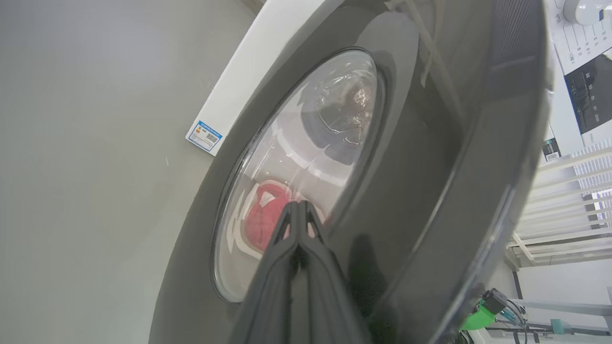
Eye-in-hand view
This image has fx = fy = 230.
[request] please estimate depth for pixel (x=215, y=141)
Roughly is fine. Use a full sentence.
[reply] The camera is separated from pixel (x=215, y=141) by 60 centimeters.
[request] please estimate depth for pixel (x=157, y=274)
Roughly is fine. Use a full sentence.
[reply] The camera is separated from pixel (x=157, y=274) by 58 centimeters.
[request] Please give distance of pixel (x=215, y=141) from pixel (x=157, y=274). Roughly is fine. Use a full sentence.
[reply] Measured point to point, pixel (x=215, y=141) and pixel (x=157, y=274) are 37 centimeters apart.
